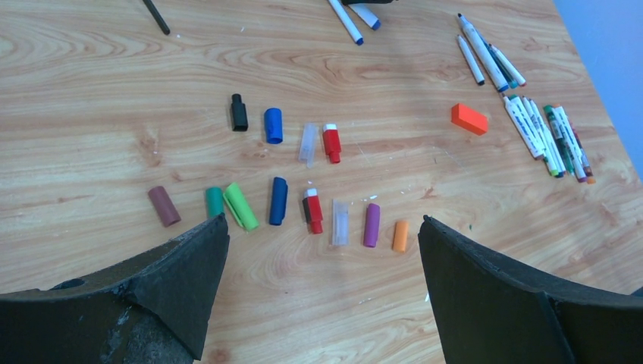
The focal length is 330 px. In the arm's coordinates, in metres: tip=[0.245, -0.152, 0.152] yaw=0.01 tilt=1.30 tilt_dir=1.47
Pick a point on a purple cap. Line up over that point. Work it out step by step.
Purple cap: at (371, 231)
Going straight down, the gripper lands at: (257, 266)
Error right in the picture ≈ 0.105 m
Error up in the picture ≈ 0.038 m
Picture right, in the arm's axes = (cos(yaw), sin(yaw)) = (cos(0.01), sin(0.01)) = (1.000, 0.010)
Picture up, in the arm's axes = (-sin(yaw), cos(yaw)) = (-0.010, 1.000)
Move = error right × picture right + error up × picture up = 0.105 × (1.000, 0.010) + 0.038 × (-0.010, 1.000) = (0.105, 0.039) m
New position = tip + move = (0.245, -0.152) + (0.105, 0.039) = (0.350, -0.113) m
Distance to move = √(0.105² + 0.039²) = 0.112 m
Already lined up (within 0.02 m)? 0.112 ≥ 0.02, so no
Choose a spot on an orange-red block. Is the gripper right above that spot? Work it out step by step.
Orange-red block: at (467, 117)
Going straight down, the gripper lands at: (257, 266)
Error right in the picture ≈ 0.250 m
Error up in the picture ≈ 0.202 m
Picture right, in the arm's axes = (cos(yaw), sin(yaw)) = (cos(0.01), sin(0.01)) = (1.000, 0.010)
Picture up, in the arm's axes = (-sin(yaw), cos(yaw)) = (-0.010, 1.000)
Move = error right × picture right + error up × picture up = 0.250 × (1.000, 0.010) + 0.202 × (-0.010, 1.000) = (0.248, 0.205) m
New position = tip + move = (0.245, -0.152) + (0.248, 0.205) = (0.493, 0.053) m
Distance to move = √(0.248² + 0.205²) = 0.322 m
Lined up (within 0.02 m)? 0.322 ≥ 0.02, so no
